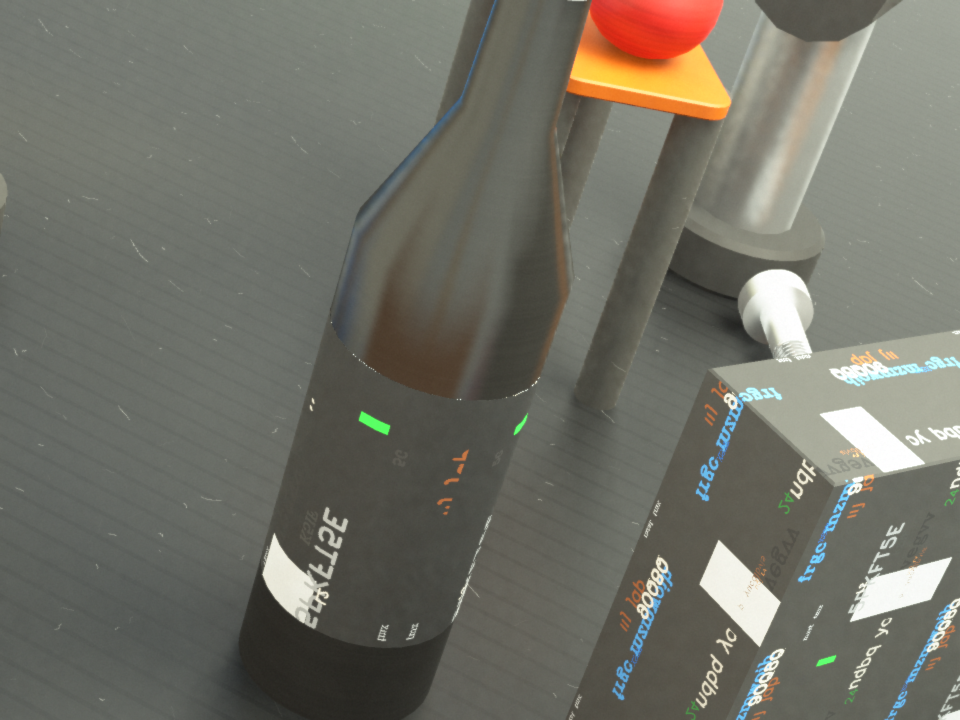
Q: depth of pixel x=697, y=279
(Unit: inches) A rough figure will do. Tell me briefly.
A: Maybe 43 in.
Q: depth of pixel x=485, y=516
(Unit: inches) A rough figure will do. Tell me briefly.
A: Maybe 27 in.
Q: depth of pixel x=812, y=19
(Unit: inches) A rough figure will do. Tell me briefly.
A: Maybe 40 in.
